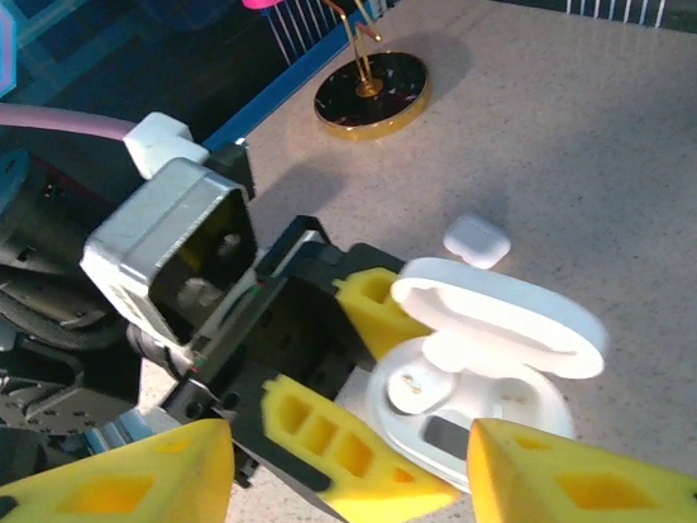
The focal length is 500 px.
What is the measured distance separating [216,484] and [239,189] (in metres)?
0.082

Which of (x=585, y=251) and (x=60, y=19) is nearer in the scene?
(x=585, y=251)

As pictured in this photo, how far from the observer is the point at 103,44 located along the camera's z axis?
590 mm

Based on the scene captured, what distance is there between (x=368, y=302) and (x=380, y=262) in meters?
0.018

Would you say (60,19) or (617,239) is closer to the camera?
(617,239)

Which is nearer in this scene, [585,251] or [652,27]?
[585,251]

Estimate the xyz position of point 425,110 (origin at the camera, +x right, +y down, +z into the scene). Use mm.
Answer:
(96, -188, 617)

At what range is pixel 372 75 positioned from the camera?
2.161 feet

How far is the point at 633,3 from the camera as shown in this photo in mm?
583

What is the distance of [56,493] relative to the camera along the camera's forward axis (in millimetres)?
64

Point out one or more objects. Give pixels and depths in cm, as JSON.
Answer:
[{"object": "small white earbud", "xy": [477, 239], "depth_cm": 46.1}, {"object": "case", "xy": [515, 400], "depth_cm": 14.9}]

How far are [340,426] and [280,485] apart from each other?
0.290 metres

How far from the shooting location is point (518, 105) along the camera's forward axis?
575 millimetres

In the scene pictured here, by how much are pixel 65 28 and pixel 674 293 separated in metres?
0.674

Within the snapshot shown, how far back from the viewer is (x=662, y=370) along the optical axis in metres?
0.370

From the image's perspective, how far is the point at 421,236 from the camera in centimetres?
50.7

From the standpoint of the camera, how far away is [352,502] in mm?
142

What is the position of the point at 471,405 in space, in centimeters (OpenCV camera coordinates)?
(3.6, 4.3, 14.6)
